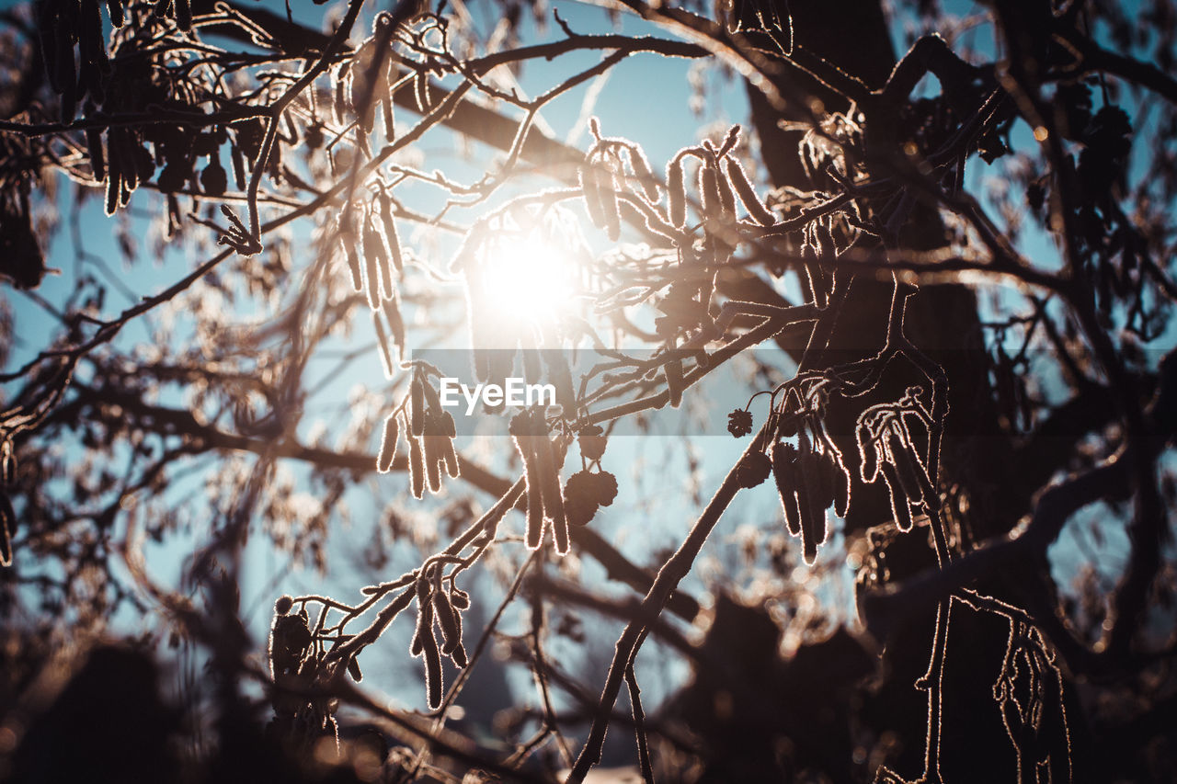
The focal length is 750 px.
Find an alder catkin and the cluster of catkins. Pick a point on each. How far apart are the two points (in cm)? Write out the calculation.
Alder catkin: at (552, 493), depth ≈ 25.7 cm
Cluster of catkins: at (672, 218), depth ≈ 29.7 cm
Offset across the image ≈ 11.2 cm
Depth offset = 29.7 - 25.7 = 4.0 cm
Straight-line distance = sqrt(offset across the image^2 + depth offset^2) = sqrt(11.2^2 + 4.0^2) = 11.9 cm
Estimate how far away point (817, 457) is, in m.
0.264
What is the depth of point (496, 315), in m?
0.258
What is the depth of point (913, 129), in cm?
41.6
